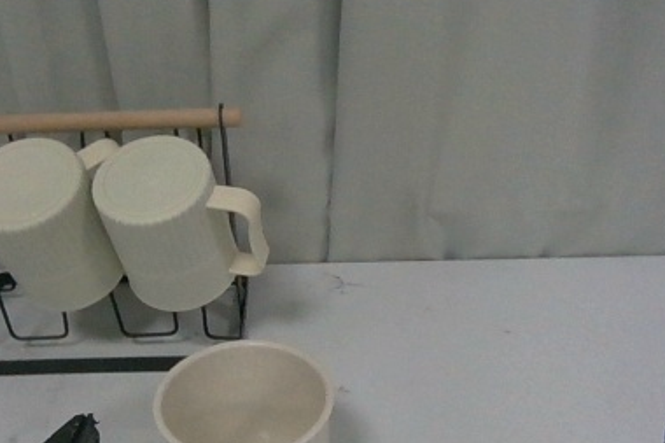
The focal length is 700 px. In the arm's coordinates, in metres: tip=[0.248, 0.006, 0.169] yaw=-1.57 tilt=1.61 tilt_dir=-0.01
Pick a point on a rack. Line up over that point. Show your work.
Rack: at (202, 121)
Going straight down, the gripper lands: below the picture
Error right in the picture ≈ -0.076 m
Error up in the picture ≈ 0.390 m
Picture right, in the arm's axes = (cos(yaw), sin(yaw)) = (cos(-1.57), sin(-1.57)) = (0.001, -1.000)
Picture up, in the arm's axes = (-sin(yaw), cos(yaw)) = (1.000, 0.001)
Move = error right × picture right + error up × picture up = -0.076 × (0.001, -1.000) + 0.390 × (1.000, 0.001) = (0.390, 0.076) m
New position = tip + move = (0.248, 0.006) + (0.390, 0.076) = (0.638, 0.082) m
Distance to move = √(0.390² + 0.076²) = 0.397 m
Lined up already (within 0.02 m)? 0.397 ≥ 0.02, so no
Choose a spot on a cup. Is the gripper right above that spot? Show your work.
Cup: at (245, 407)
Going straight down, the gripper lands: below the picture
Error right in the picture ≈ -0.046 m
Error up in the picture ≈ 0.257 m
Picture right, in the arm's axes = (cos(yaw), sin(yaw)) = (cos(-1.57), sin(-1.57)) = (0.001, -1.000)
Picture up, in the arm's axes = (-sin(yaw), cos(yaw)) = (1.000, 0.001)
Move = error right × picture right + error up × picture up = -0.046 × (0.001, -1.000) + 0.257 × (1.000, 0.001) = (0.257, 0.046) m
New position = tip + move = (0.248, 0.006) + (0.257, 0.046) = (0.505, 0.052) m
Distance to move = √(0.257² + 0.046²) = 0.261 m
Lined up (within 0.02 m)? 0.261 ≥ 0.02, so no
